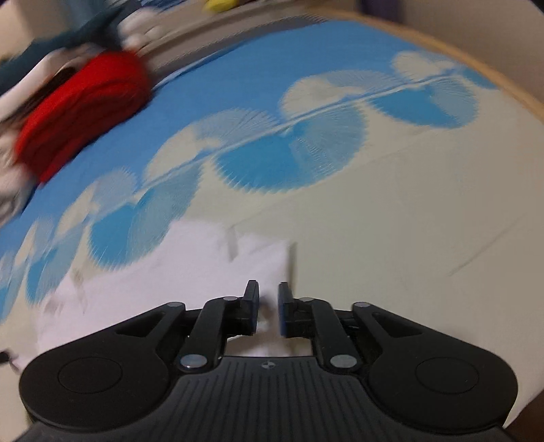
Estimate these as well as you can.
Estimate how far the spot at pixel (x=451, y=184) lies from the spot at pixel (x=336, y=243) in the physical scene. 18.9 cm.
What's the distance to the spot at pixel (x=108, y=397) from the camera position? 3.7 cm.
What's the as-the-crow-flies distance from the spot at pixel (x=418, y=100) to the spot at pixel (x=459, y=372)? 51.2 cm.
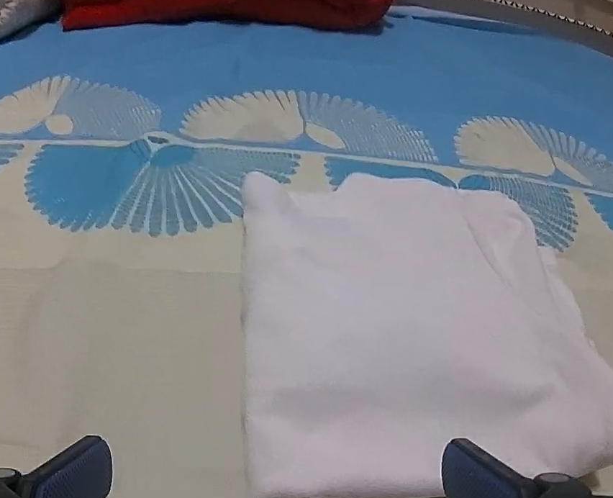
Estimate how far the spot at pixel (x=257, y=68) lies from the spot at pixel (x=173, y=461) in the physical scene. 59.5 cm.
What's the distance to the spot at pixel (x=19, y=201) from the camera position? 45.6 cm.
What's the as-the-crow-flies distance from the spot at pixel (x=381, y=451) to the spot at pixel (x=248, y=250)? 17.2 cm.
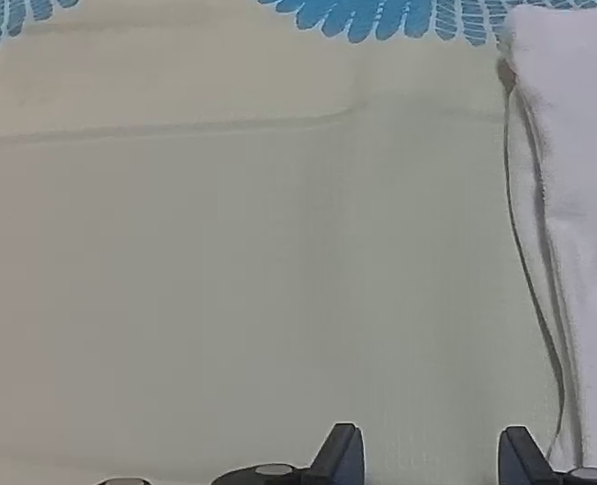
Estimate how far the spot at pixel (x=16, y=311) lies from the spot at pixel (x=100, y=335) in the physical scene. 4.3 cm.
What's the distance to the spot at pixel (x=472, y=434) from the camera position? 22.2 cm.
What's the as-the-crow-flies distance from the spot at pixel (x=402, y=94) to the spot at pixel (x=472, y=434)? 15.5 cm.
